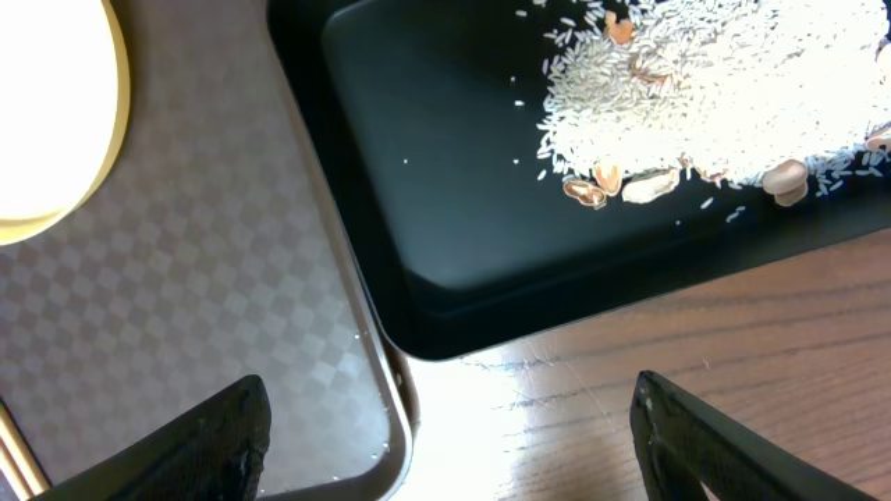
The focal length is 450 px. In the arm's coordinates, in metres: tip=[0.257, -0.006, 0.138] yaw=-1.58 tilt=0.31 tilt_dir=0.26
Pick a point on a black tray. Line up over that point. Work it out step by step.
Black tray: at (493, 262)
Spot straight below the gripper: (466, 279)
Error right in the picture ≈ 0.014 m
Error up in the picture ≈ 0.009 m
Picture right, in the arm's axes = (cos(yaw), sin(yaw)) = (cos(-1.58), sin(-1.58)) = (-0.009, -1.000)
Picture up, in the arm's axes = (-sin(yaw), cos(yaw)) = (1.000, -0.009)
Move = error right × picture right + error up × picture up = 0.014 × (-0.009, -1.000) + 0.009 × (1.000, -0.009) = (0.009, -0.014) m
Target = tip + move = (0.257, -0.006) + (0.009, -0.014) = (0.266, -0.020) m
Length of the move = √(0.009² + (-0.014)²) = 0.017 m
Lined up already (within 0.02 m)? 0.017 < 0.02, so yes
